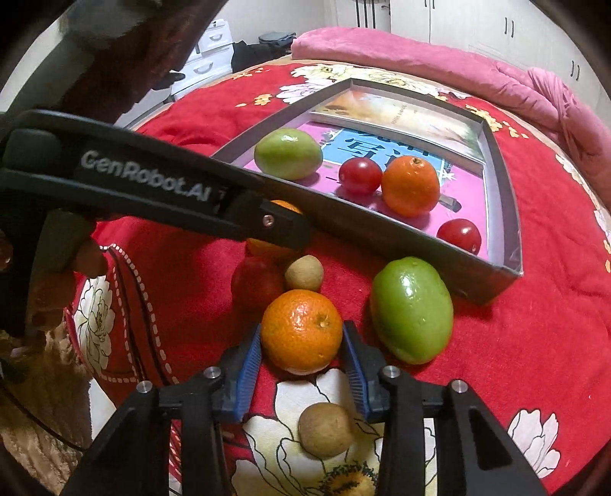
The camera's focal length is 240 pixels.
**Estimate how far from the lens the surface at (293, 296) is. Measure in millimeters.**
112 mm, roughly.

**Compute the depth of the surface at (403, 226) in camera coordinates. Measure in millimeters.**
108 mm from the camera.

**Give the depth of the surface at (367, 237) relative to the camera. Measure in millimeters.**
Looks like 131 mm.

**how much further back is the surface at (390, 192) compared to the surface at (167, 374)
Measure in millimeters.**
26 mm more distance.

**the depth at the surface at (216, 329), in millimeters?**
Somewhere near 125 mm.

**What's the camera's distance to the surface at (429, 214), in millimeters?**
Depth: 151 mm.

